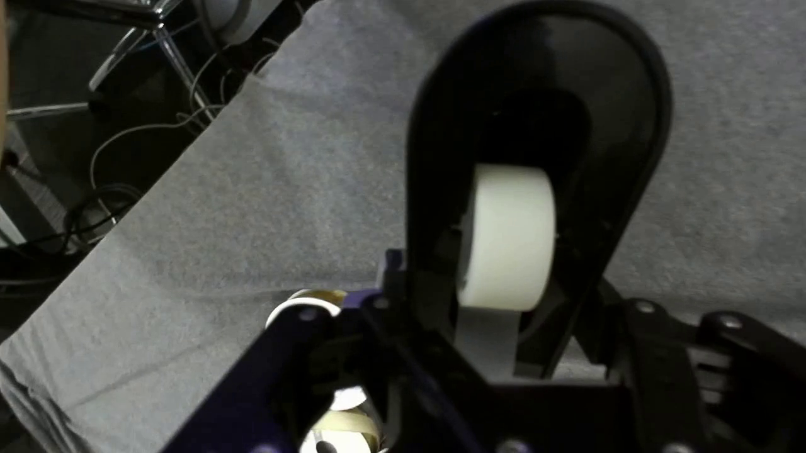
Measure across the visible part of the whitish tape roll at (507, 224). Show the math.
True size: about 4.3 cm
Edges: (501, 309), (515, 167)
Size in pixels = sqrt((515 - 501)^2 + (309 - 167)^2) = 143 px
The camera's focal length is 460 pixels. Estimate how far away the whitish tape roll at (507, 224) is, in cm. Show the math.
Distance from the camera = focal length * true size / size in pixels = 460 * 4.3 / 143 = 13.8 cm
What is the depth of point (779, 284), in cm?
27.2
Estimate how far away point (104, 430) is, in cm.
52.1
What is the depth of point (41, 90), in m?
1.707
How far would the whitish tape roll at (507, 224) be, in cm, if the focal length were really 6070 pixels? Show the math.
Distance from the camera = focal length * true size / size in pixels = 6070 * 4.3 / 143 = 182.5 cm
